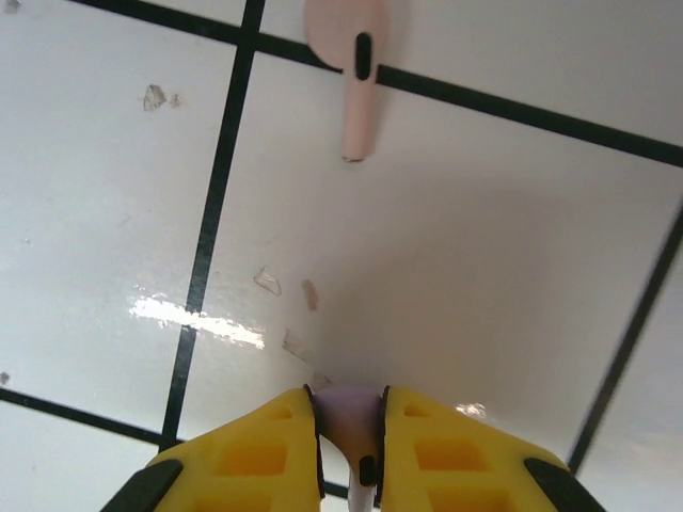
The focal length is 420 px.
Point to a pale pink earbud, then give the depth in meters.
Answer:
[359,80], 0.078 meters

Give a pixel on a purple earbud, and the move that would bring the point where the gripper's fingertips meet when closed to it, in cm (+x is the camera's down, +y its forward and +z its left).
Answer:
(344, 410), offset (-0.2, -0.2, 0.1)

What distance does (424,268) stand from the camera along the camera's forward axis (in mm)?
95

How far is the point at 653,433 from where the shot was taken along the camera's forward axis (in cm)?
10.0

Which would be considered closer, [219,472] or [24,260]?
[219,472]

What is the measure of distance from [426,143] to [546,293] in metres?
0.043

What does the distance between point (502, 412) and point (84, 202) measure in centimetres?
11.1

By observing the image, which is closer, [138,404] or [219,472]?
[219,472]

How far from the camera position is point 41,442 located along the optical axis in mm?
112

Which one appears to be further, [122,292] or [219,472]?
[122,292]

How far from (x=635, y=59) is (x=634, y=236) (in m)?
0.036

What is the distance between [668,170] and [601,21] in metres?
0.034

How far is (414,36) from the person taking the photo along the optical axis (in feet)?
0.282

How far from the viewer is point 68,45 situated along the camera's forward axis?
0.091 m

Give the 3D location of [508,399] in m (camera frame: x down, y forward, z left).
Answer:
(0.033, 0.101, -0.040)

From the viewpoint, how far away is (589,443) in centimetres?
10.1

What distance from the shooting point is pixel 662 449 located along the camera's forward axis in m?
0.100

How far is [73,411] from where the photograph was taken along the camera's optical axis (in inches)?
4.32

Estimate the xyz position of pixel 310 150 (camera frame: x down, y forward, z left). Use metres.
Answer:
(-0.024, 0.092, 0.007)

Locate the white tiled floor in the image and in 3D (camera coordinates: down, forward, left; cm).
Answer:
(512,267), at (0.2, 9.4, -3.8)
